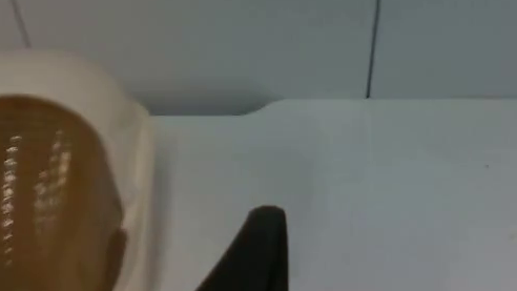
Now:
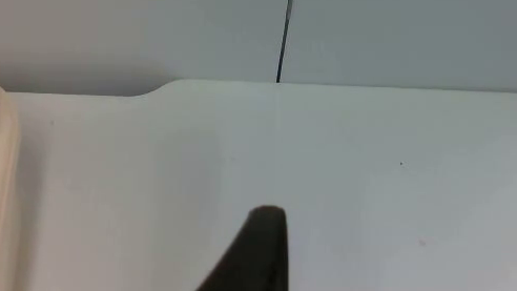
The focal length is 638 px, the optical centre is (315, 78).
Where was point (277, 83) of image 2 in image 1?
[369, 98]
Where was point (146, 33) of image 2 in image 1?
[250, 59]
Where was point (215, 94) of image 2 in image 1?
[313, 111]
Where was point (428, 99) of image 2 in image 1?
[515, 106]
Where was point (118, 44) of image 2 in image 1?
[227, 71]
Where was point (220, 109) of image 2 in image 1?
[318, 125]
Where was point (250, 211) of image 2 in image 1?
[351, 212]
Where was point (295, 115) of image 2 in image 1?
[387, 126]
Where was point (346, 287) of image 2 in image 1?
[445, 278]
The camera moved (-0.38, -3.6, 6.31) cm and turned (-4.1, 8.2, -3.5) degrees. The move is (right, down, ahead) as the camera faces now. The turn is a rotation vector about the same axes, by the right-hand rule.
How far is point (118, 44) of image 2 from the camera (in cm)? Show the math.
Same point in image 1: (227, 71)
Lens distortion: small
Without the rotation = (227, 71) rotated by (4.1, -8.2, 3.5) degrees = (133, 16)
Shift in y = 16 - 44 = -28 px
Pixels from centre = 16 - 78 = -62 px
Depth = (focal length · move down - pixels from centre · move ahead) / shift = (638 · (-3.6) - (-62) · 6.31) / (-28) = (-2296.8 - (-391.22)) / (-28) = -1905.58 / (-28) = 68.1 cm
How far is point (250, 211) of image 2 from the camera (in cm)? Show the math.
Same point in image 1: (351, 212)
Lens distortion: small
Without the rotation = (351, 212) rotated by (4.1, -8.2, 3.5) degrees = (253, 164)
Shift in y = 164 - 211 = -47 px
Pixels from centre = 164 - 78 = 86 px
Depth = (focal length · move down - pixels from centre · move ahead) / shift = (638 · (-3.6) - 86 · 6.31) / (-47) = (-2296.8 - 542.66) / (-47) = -2839.46 / (-47) = 60.4 cm
